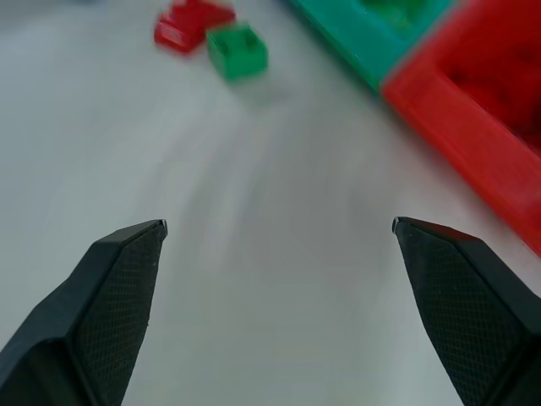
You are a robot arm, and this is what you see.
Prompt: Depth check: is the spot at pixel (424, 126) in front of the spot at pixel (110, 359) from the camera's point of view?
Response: no

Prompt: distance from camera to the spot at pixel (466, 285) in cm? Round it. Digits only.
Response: 7

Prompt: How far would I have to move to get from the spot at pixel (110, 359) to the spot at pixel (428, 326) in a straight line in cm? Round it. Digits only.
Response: 7

